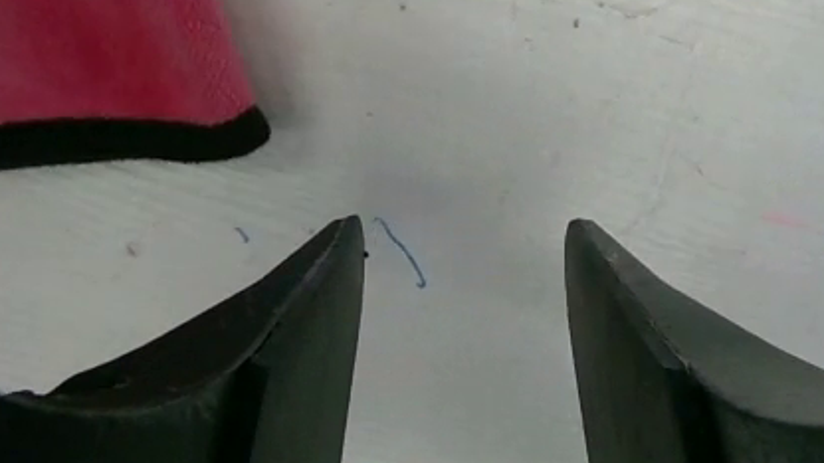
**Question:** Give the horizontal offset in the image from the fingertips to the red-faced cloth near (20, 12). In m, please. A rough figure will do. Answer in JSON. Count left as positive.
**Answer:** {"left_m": 0.11}

